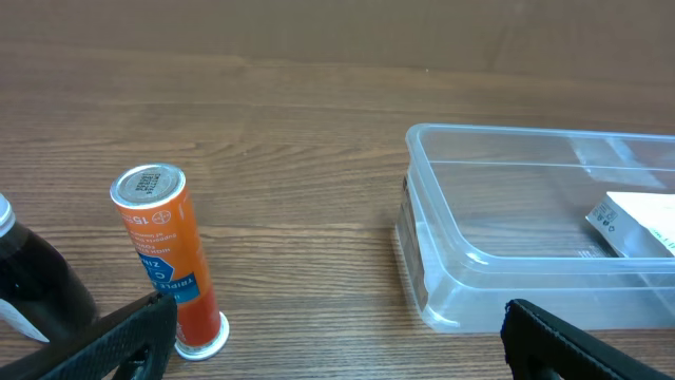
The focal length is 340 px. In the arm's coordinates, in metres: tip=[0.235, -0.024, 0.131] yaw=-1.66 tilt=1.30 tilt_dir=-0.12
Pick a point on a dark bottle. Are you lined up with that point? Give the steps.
Dark bottle: at (47, 306)
Going straight down, the gripper lands: below the picture
Gap right in the picture ≈ -0.141 m
Gap up in the picture ≈ 0.043 m
Picture right, in the arm's axes = (cos(yaw), sin(yaw)) = (cos(-1.66), sin(-1.66)) = (-0.089, -0.996)
Picture up, in the arm's axes = (-sin(yaw), cos(yaw)) = (0.996, -0.089)
Move = gap right · picture right + gap up · picture up = -0.141 · (-0.089, -0.996) + 0.043 · (0.996, -0.089) = (0.055, 0.137) m
New position = tip + move = (0.235, -0.024) + (0.055, 0.137) = (0.290, 0.113) m
Length of the move = √(0.055² + 0.137²) = 0.148 m
Lined up (within 0.02 m)? 0.148 ≥ 0.02, so no
